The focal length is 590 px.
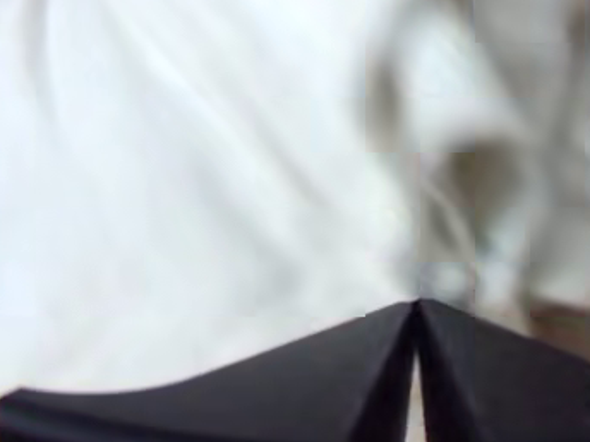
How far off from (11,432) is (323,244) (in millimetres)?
118

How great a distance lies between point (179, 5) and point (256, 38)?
0.116 feet

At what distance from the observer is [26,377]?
210 mm

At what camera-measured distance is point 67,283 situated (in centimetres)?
20.2

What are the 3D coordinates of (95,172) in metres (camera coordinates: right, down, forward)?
(-0.070, -0.015, 0.197)

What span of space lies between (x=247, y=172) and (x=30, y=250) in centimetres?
10.1

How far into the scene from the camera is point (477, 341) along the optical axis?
7.6 cm

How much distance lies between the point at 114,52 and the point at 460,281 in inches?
5.59

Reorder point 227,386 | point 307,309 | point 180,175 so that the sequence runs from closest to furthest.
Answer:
point 227,386 < point 307,309 < point 180,175

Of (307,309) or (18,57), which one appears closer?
(307,309)

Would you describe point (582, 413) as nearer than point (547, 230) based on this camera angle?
Yes

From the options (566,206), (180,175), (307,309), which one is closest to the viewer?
(566,206)

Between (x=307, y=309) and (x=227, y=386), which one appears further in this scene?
(x=307, y=309)

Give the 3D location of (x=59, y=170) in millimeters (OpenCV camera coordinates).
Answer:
(-87, -16, 204)

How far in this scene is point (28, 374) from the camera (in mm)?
209

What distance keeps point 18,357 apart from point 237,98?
13.7 centimetres

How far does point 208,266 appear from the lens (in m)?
0.177

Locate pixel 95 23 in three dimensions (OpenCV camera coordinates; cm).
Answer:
(-7.7, -7.0, 20.1)

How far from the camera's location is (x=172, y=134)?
184 mm

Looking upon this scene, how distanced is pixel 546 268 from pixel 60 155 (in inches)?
6.57

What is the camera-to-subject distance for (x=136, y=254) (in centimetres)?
19.0

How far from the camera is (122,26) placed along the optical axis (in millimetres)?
195

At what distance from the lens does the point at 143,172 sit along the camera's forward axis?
189 mm
